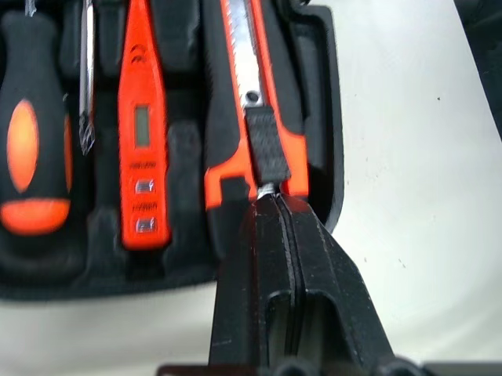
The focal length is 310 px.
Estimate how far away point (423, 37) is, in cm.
15.4
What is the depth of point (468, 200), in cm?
14.2
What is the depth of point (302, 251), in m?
0.066
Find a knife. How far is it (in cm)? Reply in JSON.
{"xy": [256, 103], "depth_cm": 11.2}
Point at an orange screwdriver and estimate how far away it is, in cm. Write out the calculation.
Location: (140, 150)
Edges: (118, 125), (166, 124)
Size in pixels = sqrt((166 - 118)**2 + (125 - 124)**2) = 48 px
Real size ~ 1.6 cm
Distance = focal length * real size / size in pixels = 310 * 1.6 / 48 = 10.3 cm
